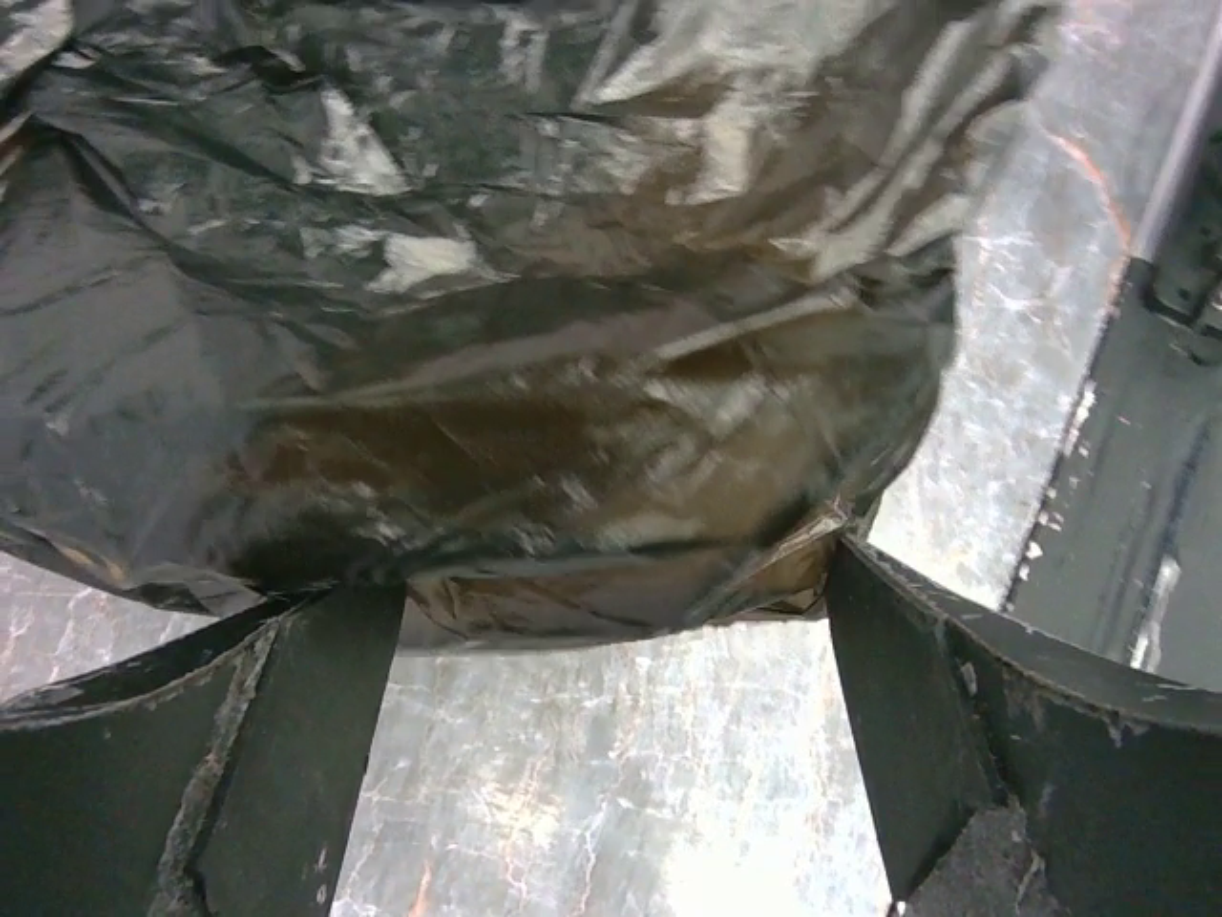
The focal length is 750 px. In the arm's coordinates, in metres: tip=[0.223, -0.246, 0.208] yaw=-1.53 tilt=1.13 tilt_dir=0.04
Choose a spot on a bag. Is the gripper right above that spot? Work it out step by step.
Bag: at (541, 314)
Spot straight below the gripper: (612, 559)
Error right in the image ≈ -0.010 m
Error up in the image ≈ 0.026 m
Image right, in the arm's axes = (cos(yaw), sin(yaw)) = (cos(-1.53), sin(-1.53)) = (0.041, -0.999)
Image up, in the arm's axes = (-sin(yaw), cos(yaw)) = (0.999, 0.041)
Move = error right × image right + error up × image up = -0.010 × (0.041, -0.999) + 0.026 × (0.999, 0.041) = (0.026, 0.011) m
Target = tip + move = (0.223, -0.246) + (0.026, 0.011) = (0.249, -0.235) m
Length of the move = √(0.026² + 0.011²) = 0.028 m
Lined up (within 0.02 m)? 0.028 ≥ 0.02, so no
